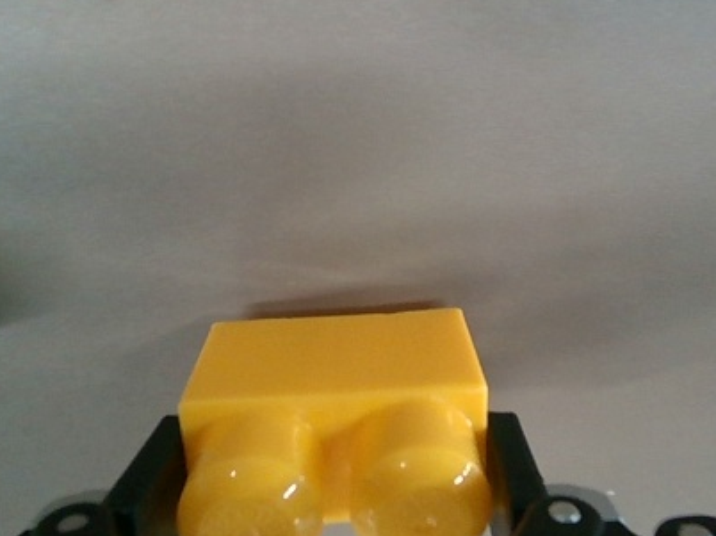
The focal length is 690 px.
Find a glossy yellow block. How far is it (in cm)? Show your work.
Location: (321, 419)
Opposite edges: (187, 453), (483, 435)
Apparent span = √((483 − 187)² + (453 − 435)²) = 297 px
Real span ≈ 6.0 cm
Distance from the camera = focal length × real span / apparent span = 690 × 6.0 / 297 = 13.9 cm
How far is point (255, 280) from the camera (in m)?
0.178
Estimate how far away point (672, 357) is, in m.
0.191
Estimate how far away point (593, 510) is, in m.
0.112
